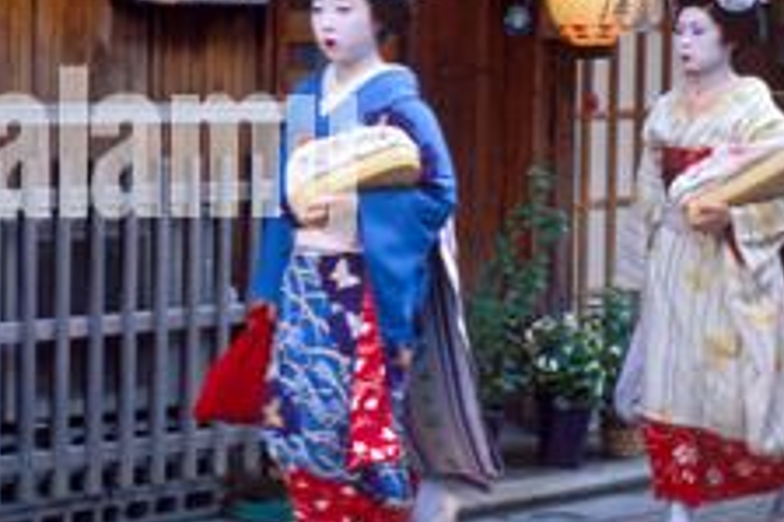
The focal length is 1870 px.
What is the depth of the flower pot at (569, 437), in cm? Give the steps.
Opposite edges: (552, 397), (552, 468)
Physical size ≈ 33.6 cm
Apparent size = 468 - 397 = 71 px
Depth = focal length · physical size / apparent size = 1870 · 33.6 / 71 = 885.0 cm
